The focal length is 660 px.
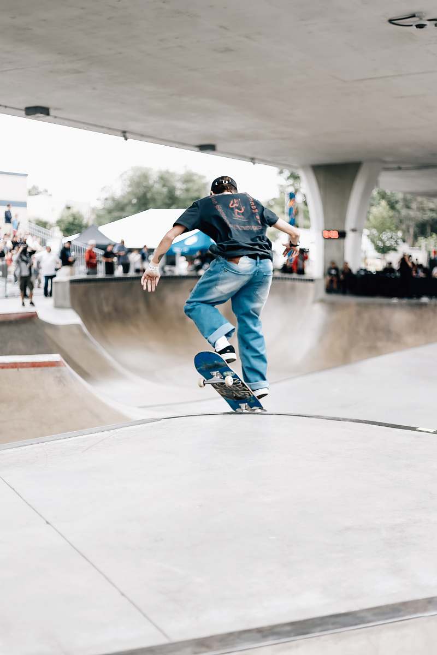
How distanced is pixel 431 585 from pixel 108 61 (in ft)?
36.2

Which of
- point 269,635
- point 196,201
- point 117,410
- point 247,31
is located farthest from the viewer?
point 247,31

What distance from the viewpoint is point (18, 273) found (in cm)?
1619

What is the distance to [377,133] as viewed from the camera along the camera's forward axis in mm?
18328

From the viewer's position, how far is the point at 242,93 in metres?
13.7

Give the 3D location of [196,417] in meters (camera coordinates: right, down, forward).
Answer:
(-0.15, 0.60, 4.35)

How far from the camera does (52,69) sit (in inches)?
469

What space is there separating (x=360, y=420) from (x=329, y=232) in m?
21.5

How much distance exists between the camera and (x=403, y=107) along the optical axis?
15133mm

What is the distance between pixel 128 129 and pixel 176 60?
6799 millimetres

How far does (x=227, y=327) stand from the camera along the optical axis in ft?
15.4

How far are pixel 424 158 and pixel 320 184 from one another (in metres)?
3.85

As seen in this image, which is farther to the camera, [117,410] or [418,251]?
[418,251]

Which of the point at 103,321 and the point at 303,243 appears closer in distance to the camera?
the point at 103,321

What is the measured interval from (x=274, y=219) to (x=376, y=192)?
69589 mm

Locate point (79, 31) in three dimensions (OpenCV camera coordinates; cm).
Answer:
(-204, -435, 963)

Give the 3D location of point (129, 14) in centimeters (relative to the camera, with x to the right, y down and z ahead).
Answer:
(-121, -424, 888)

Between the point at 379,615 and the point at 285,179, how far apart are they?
71132mm

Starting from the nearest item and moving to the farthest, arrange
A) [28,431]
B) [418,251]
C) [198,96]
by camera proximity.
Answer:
[28,431] < [198,96] < [418,251]

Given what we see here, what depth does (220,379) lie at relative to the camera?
4.73 meters

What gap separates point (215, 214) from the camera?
458 centimetres

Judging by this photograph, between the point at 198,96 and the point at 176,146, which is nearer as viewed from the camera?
the point at 198,96

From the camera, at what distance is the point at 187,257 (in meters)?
31.3
